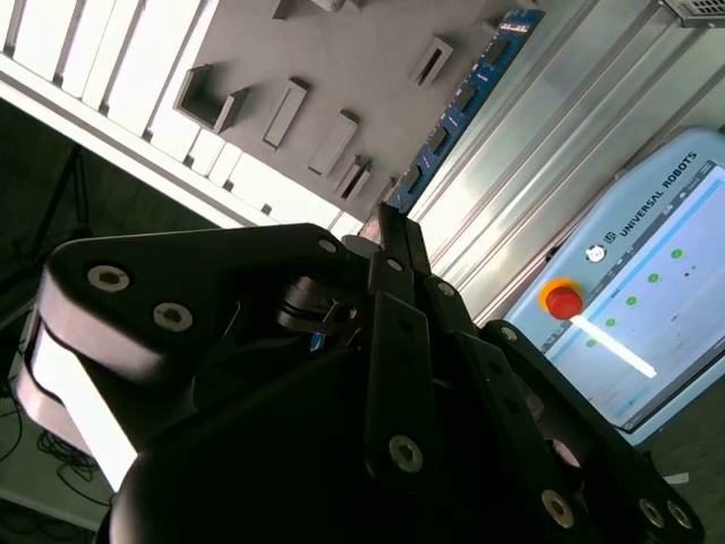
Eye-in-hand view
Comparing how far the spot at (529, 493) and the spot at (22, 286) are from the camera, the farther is the spot at (22, 286).
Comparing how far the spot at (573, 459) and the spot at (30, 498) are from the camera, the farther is the spot at (30, 498).
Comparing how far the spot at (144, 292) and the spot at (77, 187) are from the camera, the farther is the spot at (77, 187).
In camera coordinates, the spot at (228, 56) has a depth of 347 millimetres.
